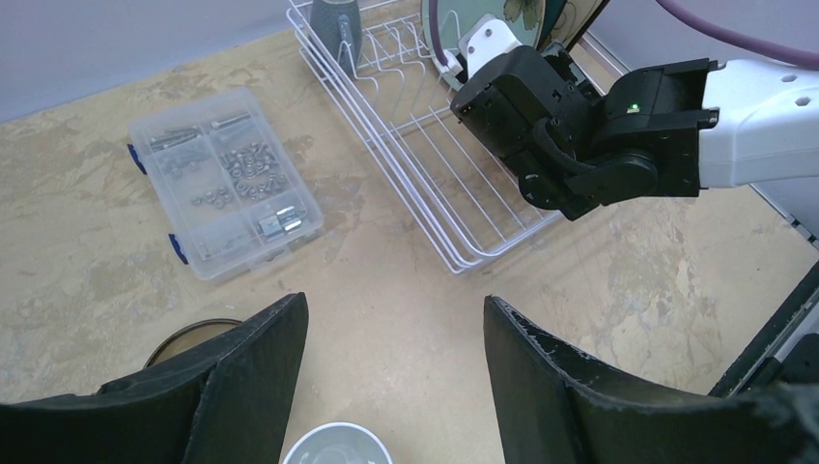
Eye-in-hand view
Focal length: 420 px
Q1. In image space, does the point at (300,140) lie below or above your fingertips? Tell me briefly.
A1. In the picture, the point at (300,140) is above the fingertips.

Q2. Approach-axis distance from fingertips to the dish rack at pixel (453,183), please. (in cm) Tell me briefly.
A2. Estimated 32.0 cm.

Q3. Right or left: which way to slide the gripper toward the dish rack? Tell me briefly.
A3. Right!

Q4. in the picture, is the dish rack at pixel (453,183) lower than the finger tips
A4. No.

